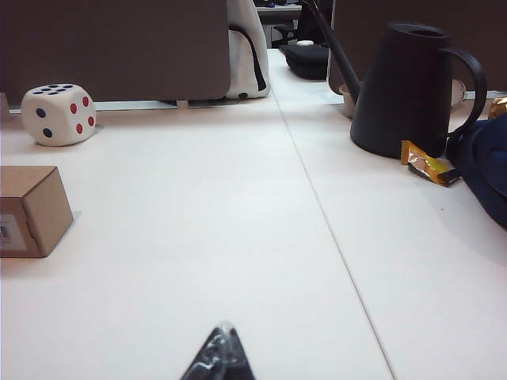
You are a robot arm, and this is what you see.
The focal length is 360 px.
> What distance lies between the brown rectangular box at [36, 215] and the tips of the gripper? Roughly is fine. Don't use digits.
Thirty centimetres.
